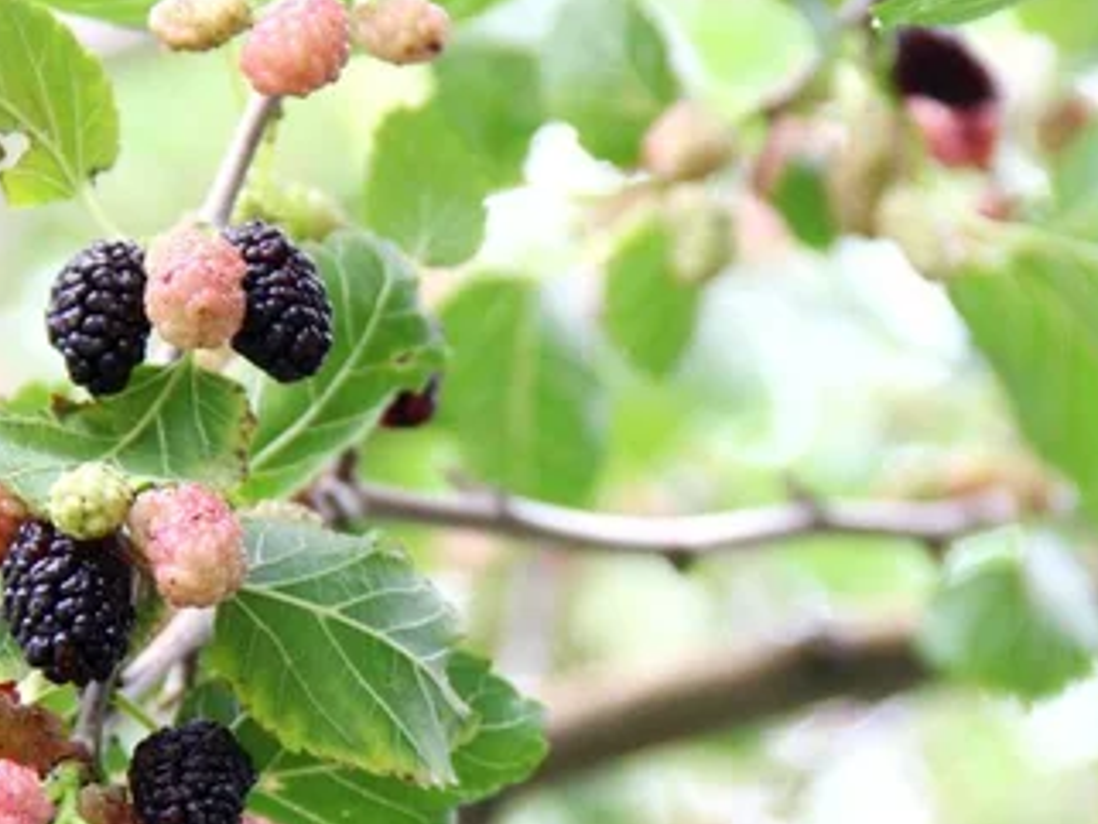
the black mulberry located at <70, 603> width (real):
0.5 inches.
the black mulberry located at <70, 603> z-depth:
13.9 inches.
